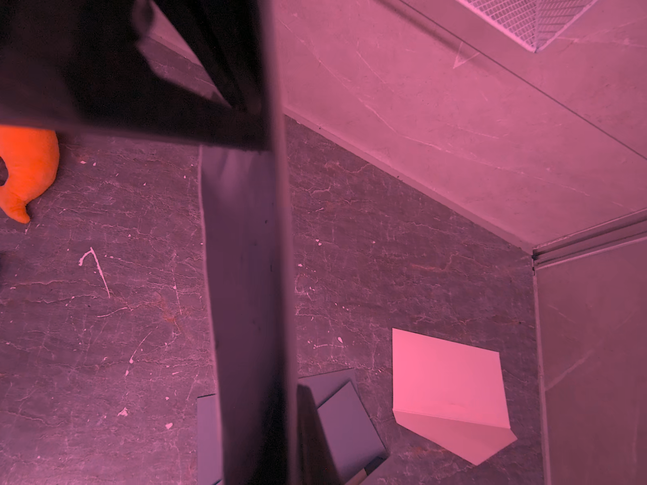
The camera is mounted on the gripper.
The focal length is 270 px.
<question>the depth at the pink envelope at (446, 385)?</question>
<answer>0.459m</answer>
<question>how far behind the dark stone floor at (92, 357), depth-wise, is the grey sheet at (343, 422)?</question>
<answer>0.082m</answer>
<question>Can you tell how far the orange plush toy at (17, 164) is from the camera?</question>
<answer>0.293m</answer>
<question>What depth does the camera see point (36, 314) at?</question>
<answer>0.284m</answer>
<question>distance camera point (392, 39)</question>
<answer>0.420m</answer>
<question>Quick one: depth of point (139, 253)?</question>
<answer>0.347m</answer>
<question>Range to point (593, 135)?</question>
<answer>0.461m</answer>
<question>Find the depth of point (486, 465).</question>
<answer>0.442m</answer>
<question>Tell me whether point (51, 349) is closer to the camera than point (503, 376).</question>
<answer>yep</answer>
